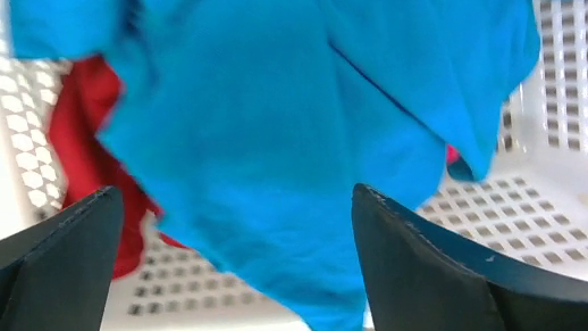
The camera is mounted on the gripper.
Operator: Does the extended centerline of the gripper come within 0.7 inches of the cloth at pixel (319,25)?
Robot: nope
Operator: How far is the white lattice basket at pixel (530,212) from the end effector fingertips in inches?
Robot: 7.8
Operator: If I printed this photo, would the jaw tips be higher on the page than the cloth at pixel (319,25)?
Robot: nope
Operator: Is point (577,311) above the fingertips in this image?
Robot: nope
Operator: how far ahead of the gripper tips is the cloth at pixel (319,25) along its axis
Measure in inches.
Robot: 2.2
